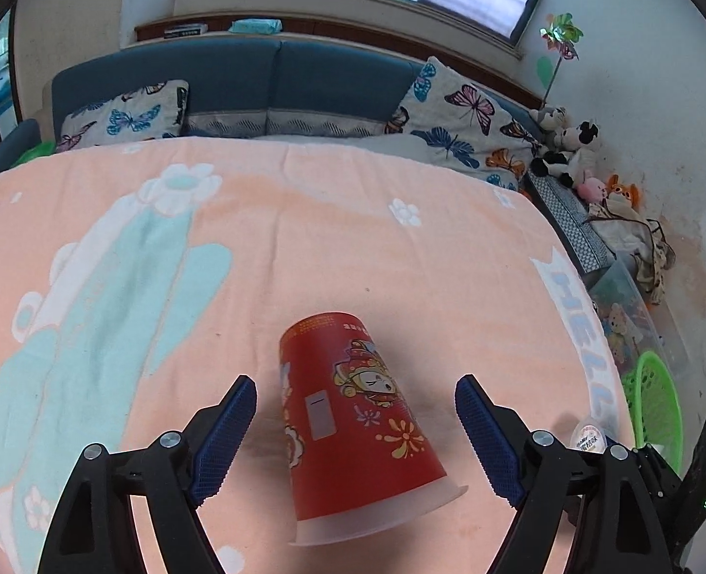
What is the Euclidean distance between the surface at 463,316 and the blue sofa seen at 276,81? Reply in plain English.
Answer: The distance from the surface at 463,316 to the blue sofa seen at 276,81 is 1016 mm.
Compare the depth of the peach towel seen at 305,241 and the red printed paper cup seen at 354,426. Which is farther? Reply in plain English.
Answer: As for the peach towel seen at 305,241 and the red printed paper cup seen at 354,426, the farther away is the peach towel.
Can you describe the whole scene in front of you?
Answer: A red paper cup with cartoon and flower prints stands upside down on a peach-coloured cloth, between the two jaws of my gripper. Behind the cloth is a blue sofa with butterfly-patterned cushions. Stuffed toys and a green basket are along the right side by the wall.
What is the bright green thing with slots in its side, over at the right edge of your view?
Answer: It looks like a green plastic basket.
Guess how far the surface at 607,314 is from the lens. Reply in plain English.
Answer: The camera is separated from the surface at 607,314 by 682 mm.
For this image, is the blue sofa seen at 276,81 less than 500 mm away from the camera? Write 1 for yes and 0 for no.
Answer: 0
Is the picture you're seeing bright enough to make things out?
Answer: Yes, it's well lit.
